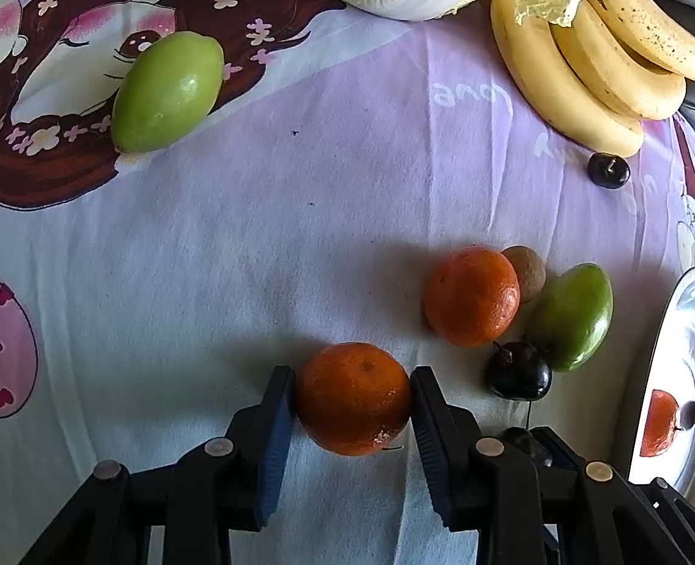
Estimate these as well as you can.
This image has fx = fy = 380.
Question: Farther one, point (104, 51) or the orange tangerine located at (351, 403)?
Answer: Out of point (104, 51) and the orange tangerine located at (351, 403), the one further from the camera is point (104, 51).

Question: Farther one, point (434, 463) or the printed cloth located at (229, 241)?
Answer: Out of point (434, 463) and the printed cloth located at (229, 241), the one further from the camera is the printed cloth located at (229, 241).

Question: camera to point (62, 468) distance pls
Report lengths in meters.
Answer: Point (62, 468) appears at a camera distance of 0.092 m.

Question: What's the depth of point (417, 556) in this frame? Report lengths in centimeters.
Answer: Measured from the camera, point (417, 556) is 11.9 cm away.

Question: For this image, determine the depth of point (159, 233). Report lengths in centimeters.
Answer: The estimated depth of point (159, 233) from the camera is 11.9 cm.

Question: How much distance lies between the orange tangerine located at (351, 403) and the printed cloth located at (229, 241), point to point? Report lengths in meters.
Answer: The straight-line distance between the orange tangerine located at (351, 403) and the printed cloth located at (229, 241) is 0.068 m.

